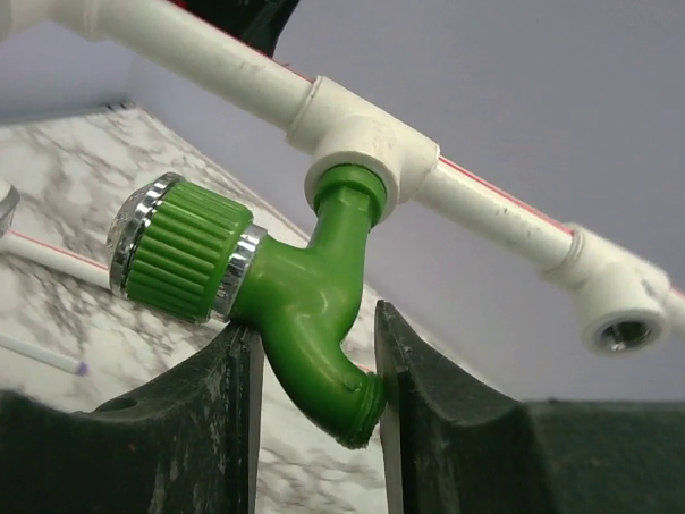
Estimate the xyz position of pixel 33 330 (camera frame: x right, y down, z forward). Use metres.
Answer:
(-0.317, 0.076, 0.447)

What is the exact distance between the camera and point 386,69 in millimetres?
645

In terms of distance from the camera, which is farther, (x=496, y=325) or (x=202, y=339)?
(x=496, y=325)

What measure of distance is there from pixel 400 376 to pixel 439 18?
2.019 feet

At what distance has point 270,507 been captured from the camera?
0.441 meters

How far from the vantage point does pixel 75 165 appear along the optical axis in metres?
0.647

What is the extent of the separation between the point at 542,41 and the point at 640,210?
9.92 inches

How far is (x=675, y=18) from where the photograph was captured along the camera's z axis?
19.23 inches

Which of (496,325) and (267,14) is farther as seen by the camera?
(496,325)

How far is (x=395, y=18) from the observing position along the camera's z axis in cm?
61.1

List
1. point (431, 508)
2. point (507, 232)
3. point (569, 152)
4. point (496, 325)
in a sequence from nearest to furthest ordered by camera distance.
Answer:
1. point (431, 508)
2. point (507, 232)
3. point (569, 152)
4. point (496, 325)

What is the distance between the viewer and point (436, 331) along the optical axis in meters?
0.789

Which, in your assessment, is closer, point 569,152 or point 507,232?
point 507,232

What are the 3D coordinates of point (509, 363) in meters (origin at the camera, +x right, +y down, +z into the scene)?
(0.283, 0.180, 0.751)

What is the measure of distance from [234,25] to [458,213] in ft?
0.442

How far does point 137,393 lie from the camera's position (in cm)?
7.8

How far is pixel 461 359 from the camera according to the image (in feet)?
2.558

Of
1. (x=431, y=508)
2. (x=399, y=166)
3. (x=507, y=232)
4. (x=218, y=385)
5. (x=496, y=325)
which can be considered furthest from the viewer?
(x=496, y=325)

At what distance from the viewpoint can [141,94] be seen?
2.805 feet

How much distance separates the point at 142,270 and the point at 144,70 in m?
0.867

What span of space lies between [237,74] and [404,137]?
7.4 centimetres

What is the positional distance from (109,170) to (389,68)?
0.449 m

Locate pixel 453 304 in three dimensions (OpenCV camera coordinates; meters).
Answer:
(0.187, 0.081, 0.754)
